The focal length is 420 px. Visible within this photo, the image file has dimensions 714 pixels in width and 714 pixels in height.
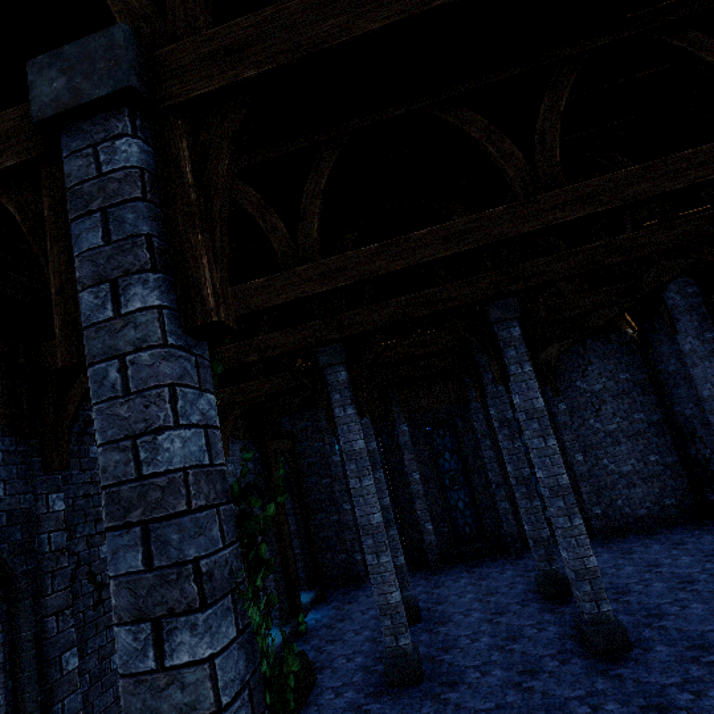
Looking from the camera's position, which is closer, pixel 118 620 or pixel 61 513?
pixel 118 620

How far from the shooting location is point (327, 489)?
17.0 m

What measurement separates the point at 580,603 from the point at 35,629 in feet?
30.1

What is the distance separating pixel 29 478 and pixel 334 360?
6.17 m

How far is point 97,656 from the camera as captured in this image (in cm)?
534

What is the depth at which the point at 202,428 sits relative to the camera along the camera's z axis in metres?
2.07

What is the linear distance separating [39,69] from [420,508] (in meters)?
16.4

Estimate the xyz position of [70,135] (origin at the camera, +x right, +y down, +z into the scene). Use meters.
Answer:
(-1.56, -1.19, 2.30)

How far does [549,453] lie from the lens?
29.4 ft

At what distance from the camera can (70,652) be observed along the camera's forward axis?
491cm

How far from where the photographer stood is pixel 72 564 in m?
5.37

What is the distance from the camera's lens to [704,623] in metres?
8.47

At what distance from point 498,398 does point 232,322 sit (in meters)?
11.2

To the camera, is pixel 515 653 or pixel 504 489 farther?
pixel 504 489

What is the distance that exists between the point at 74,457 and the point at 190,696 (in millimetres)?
5552

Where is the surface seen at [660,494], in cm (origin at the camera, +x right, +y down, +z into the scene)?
(1080, 501, 1549)

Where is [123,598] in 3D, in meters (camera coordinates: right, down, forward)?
(-1.02, 1.05, 1.73)

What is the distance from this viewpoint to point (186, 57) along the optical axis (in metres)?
2.42

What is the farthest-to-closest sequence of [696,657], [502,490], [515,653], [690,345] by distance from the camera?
1. [502,490]
2. [690,345]
3. [515,653]
4. [696,657]

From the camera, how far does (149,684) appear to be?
1638 millimetres

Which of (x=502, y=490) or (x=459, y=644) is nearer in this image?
(x=459, y=644)

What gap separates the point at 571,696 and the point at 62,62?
33.1 ft

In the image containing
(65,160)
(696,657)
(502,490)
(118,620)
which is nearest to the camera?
(118,620)
